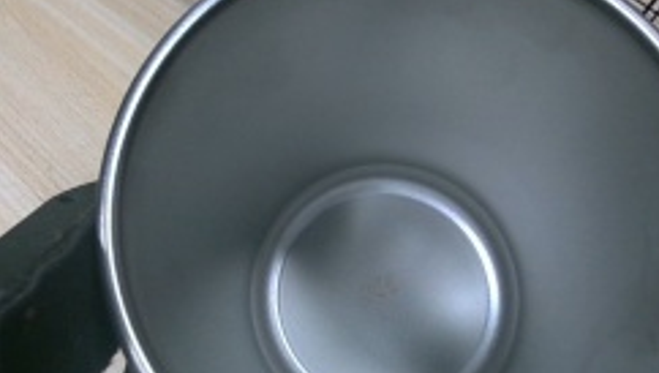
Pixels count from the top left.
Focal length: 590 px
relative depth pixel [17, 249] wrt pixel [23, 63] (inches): -5.4
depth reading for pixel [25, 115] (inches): 7.8
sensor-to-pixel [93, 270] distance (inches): 3.0
